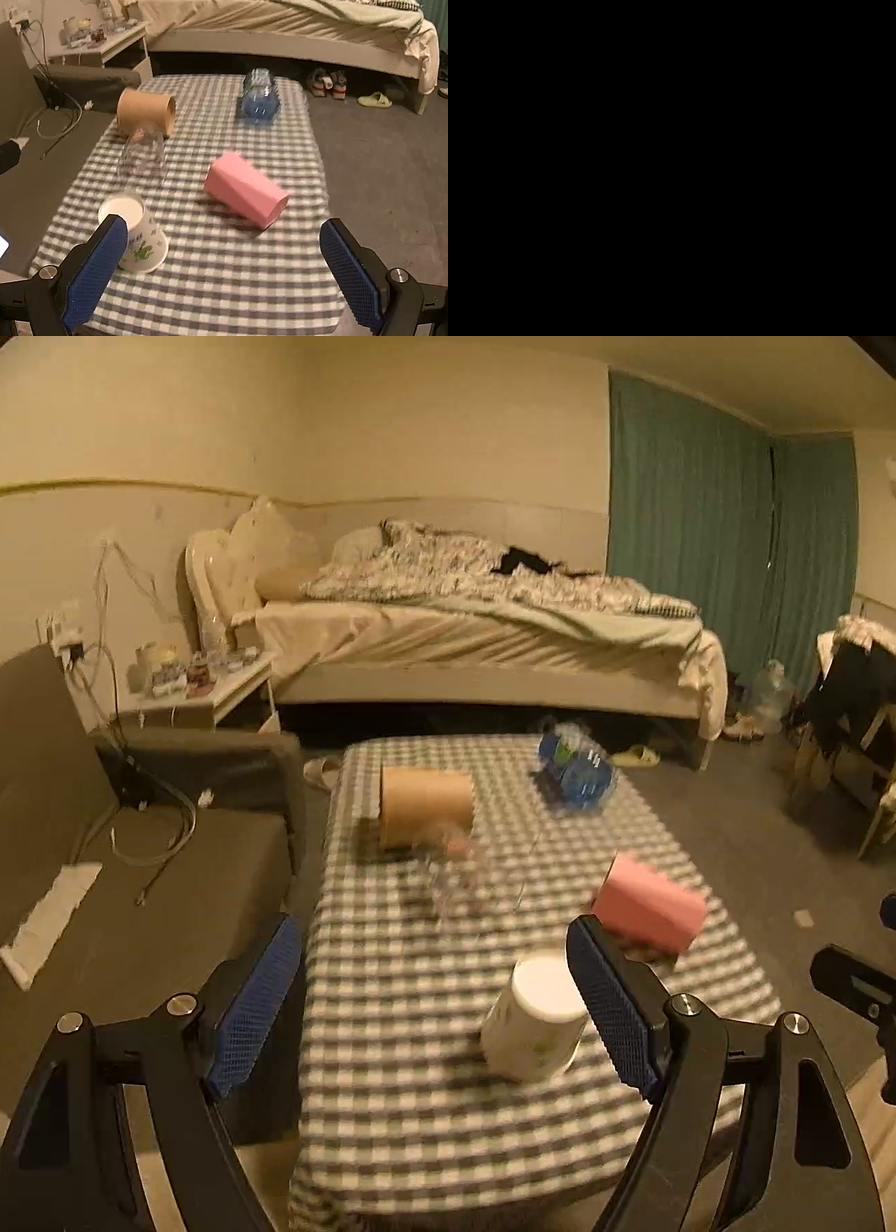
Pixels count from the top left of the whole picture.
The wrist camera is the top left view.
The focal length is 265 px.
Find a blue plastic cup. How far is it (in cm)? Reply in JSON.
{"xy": [259, 100], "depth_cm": 47.1}
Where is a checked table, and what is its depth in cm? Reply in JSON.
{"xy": [225, 287], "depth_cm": 26.5}
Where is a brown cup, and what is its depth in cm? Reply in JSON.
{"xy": [146, 114], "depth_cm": 42.6}
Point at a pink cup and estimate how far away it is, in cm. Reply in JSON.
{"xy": [245, 195], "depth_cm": 30.8}
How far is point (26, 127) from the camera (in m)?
0.875
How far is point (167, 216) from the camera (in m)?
0.344
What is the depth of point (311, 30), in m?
1.312
